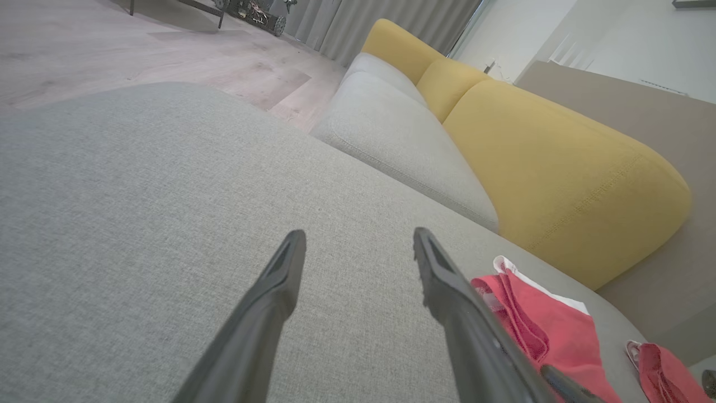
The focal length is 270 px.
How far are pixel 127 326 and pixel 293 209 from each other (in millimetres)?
158

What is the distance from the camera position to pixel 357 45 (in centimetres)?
334.7

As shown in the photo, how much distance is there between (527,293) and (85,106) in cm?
48.2

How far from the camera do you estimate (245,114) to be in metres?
0.402

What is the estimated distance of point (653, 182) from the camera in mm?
577

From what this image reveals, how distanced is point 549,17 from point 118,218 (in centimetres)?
234.0

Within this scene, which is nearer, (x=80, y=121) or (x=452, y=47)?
(x=80, y=121)

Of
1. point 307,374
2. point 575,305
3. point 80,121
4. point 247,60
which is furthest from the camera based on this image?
point 247,60

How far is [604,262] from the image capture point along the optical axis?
0.691m

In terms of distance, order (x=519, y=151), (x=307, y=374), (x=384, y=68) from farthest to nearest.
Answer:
(x=384, y=68), (x=519, y=151), (x=307, y=374)

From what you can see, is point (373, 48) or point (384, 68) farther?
point (373, 48)

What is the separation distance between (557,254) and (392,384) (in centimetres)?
69.7

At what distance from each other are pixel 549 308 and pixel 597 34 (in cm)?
206.5

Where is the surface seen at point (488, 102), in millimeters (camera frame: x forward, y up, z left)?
(1230, 504, -594)

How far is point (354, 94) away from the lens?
3.068ft

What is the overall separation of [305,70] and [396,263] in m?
2.492

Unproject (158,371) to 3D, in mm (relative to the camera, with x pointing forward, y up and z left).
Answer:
(143, -85, 108)

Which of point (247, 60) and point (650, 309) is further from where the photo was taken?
point (247, 60)

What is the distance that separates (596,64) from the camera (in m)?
1.498

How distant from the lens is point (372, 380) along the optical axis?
192mm

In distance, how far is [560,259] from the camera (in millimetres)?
698

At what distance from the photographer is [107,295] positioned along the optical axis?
154 mm

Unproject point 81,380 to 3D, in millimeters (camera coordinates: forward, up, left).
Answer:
(126, -82, 136)
